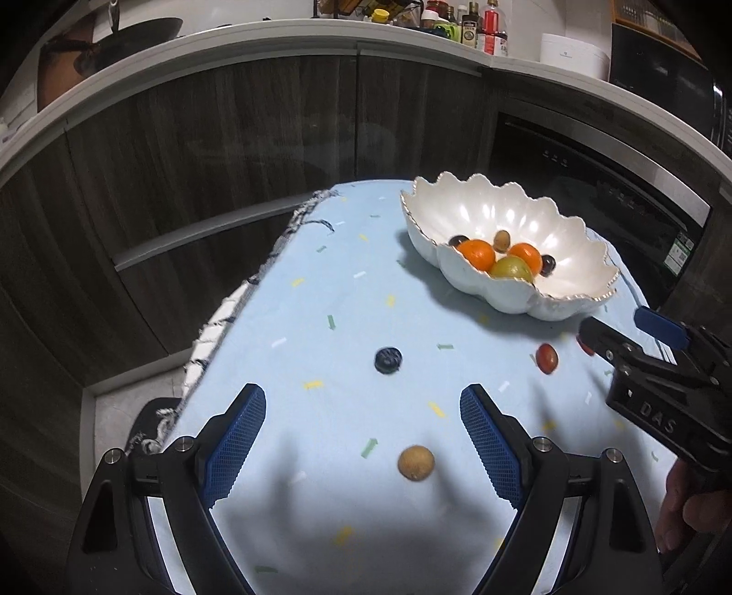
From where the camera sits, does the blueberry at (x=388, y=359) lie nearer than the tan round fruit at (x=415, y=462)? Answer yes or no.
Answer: no
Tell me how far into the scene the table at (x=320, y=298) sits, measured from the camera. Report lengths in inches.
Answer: 10.7in
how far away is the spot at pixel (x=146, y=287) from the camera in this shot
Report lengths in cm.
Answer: 50.1cm
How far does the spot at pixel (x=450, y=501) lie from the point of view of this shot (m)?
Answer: 0.144m
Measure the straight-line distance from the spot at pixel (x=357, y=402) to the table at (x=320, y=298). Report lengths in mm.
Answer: 115mm
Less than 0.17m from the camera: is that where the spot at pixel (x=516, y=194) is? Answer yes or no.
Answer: no
